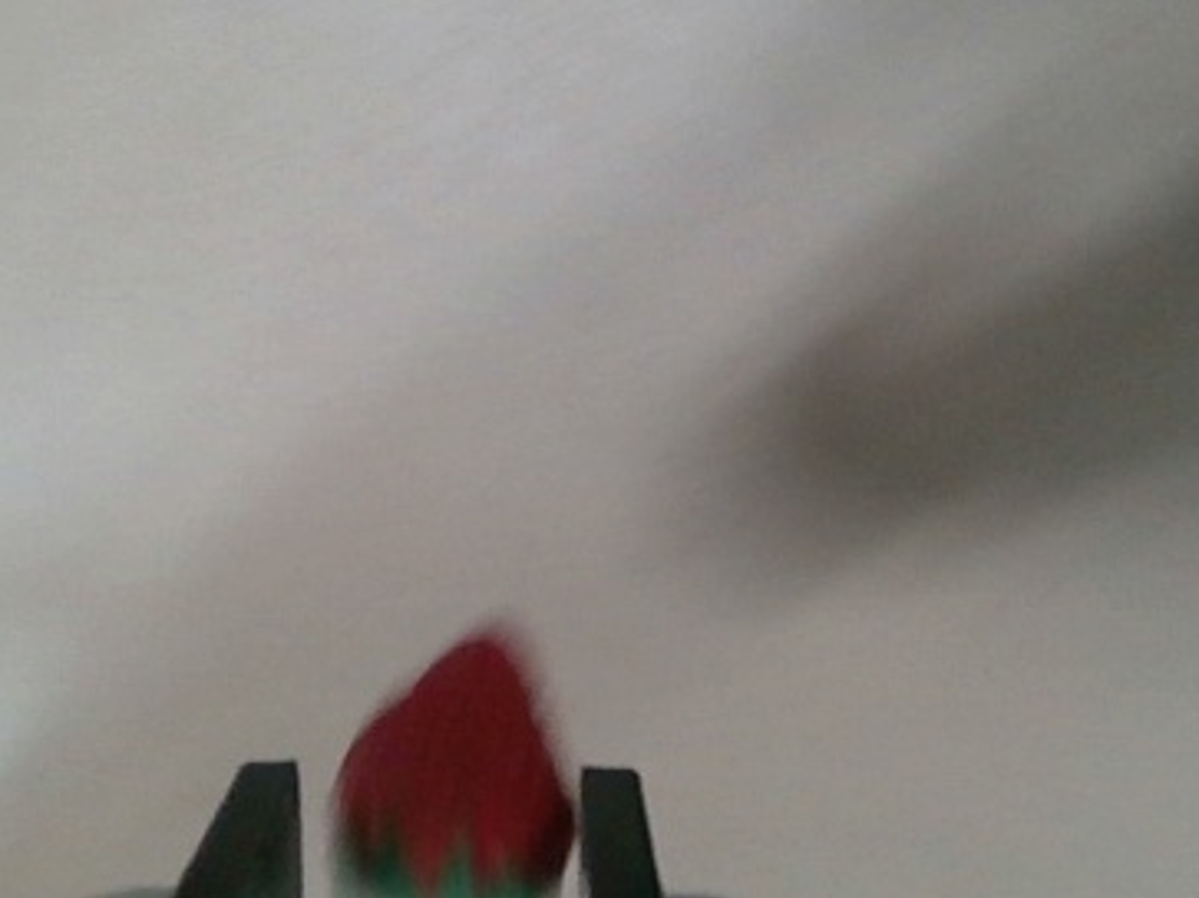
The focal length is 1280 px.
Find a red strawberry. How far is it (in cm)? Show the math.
Position in the image: (447, 780)
Edges: (338, 816), (551, 745)
Span in the image = sqrt((551 - 338)^2 + (816 - 745)^2) = 225 px
Physical span ≈ 2.7 cm
Depth = focal length * physical span / span in the image = 1280 * 2.7 / 225 = 15.4 cm
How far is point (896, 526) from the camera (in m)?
0.232
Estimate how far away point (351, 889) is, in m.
0.148
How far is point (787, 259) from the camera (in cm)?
21.9
